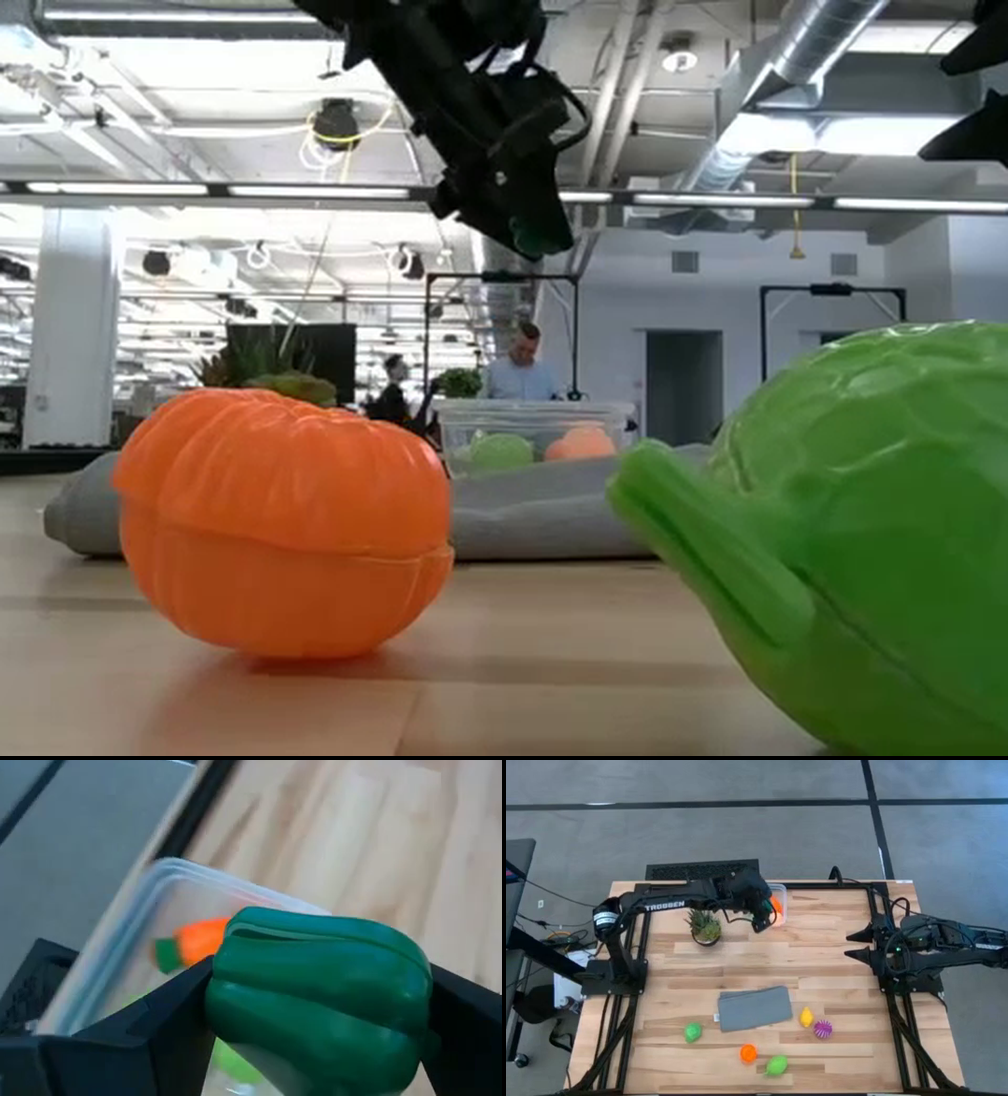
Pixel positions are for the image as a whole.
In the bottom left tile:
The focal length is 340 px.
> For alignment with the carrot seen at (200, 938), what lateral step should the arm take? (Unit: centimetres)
Approximately 7.3 centimetres left.
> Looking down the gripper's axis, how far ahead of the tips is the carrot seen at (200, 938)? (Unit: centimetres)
15.5 centimetres in the pointing direction.
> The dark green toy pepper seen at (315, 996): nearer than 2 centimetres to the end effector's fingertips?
No.
